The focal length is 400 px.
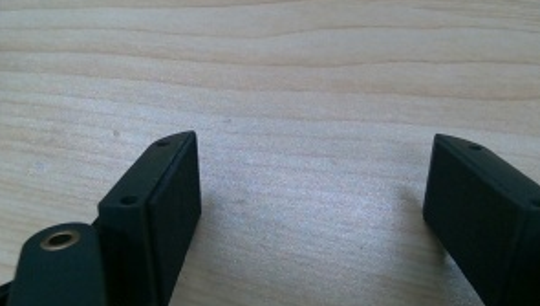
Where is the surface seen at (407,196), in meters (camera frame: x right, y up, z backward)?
(0.038, -0.012, -0.110)

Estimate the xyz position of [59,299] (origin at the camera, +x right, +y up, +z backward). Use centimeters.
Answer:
(-2.7, -1.9, -5.2)

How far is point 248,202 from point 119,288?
0.05 metres

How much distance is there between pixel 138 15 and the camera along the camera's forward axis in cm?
14.4

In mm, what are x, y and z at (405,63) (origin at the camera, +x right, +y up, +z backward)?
(46, 30, -132)

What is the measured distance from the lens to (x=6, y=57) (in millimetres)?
135

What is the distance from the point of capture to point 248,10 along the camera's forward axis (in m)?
0.14

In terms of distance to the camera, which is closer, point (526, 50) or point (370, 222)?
point (370, 222)

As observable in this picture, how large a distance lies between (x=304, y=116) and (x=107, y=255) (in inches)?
2.87

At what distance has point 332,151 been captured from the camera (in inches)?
4.60

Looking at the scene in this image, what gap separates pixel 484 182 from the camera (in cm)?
7.2

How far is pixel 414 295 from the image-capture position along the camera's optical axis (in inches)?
3.83

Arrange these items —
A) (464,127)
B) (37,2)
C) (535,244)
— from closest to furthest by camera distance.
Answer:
(535,244) < (464,127) < (37,2)

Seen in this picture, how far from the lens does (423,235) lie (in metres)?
0.10

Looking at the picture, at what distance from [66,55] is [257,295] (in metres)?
0.10

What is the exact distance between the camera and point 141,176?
74mm

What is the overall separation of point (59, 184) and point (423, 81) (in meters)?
0.12

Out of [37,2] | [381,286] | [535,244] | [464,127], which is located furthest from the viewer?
[37,2]

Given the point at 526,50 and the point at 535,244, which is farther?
the point at 526,50

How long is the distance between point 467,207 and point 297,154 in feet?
0.17

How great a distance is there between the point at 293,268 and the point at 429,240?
1.44 inches

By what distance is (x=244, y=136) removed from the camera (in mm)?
120

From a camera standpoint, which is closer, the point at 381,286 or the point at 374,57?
the point at 381,286
